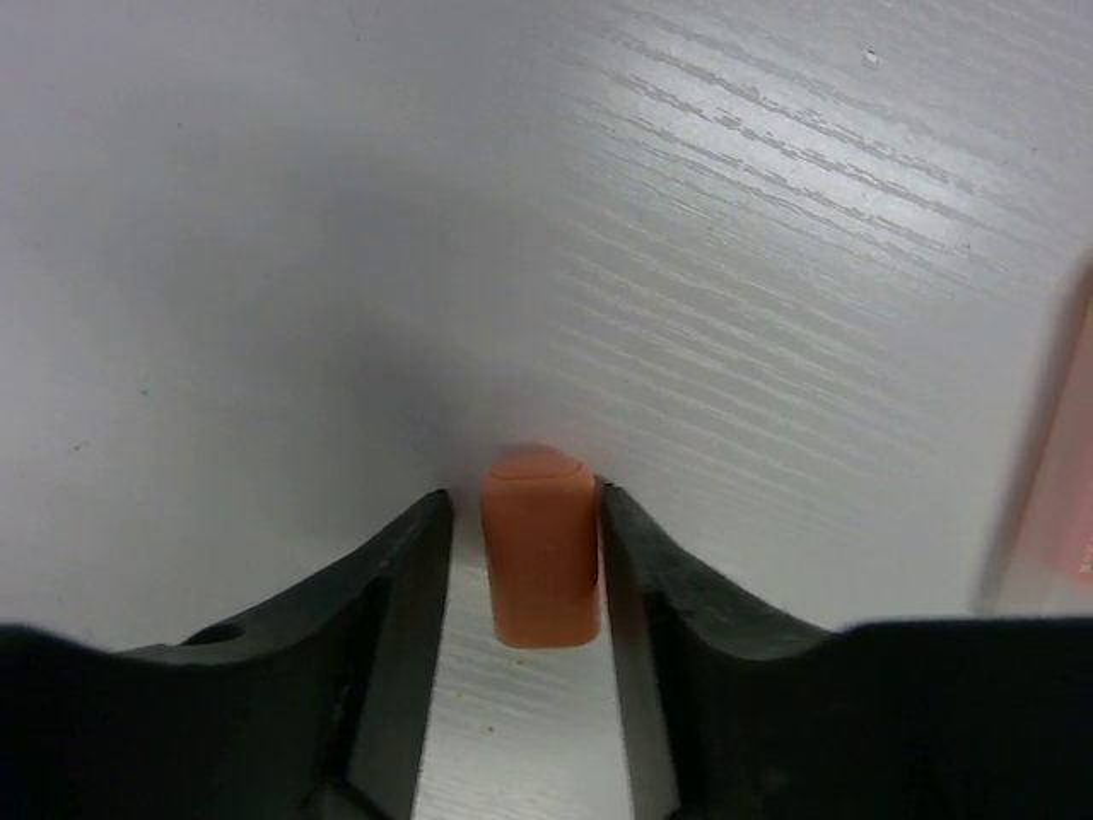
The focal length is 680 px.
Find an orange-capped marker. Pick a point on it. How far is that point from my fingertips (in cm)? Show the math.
Where the fingertips would meet: pixel (526, 502), depth ≈ 14.9 cm
Orange-capped marker: pixel (537, 499), depth ≈ 13.8 cm
Ahead = object depth - fingertip depth = 13.8 - 14.9 = -1.1 cm
Right of the fingertips ≈ 0.3 cm
Down from the fingertips ≈ -0.2 cm
Straight-line distance = sqrt(ahead^2 + right^2 + down^2) = sqrt((-1.1)^2 + 0.3^2 + (-0.2)^2) = 1.2 cm
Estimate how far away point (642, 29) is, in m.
0.124
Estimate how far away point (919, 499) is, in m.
0.155
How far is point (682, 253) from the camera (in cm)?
13.7
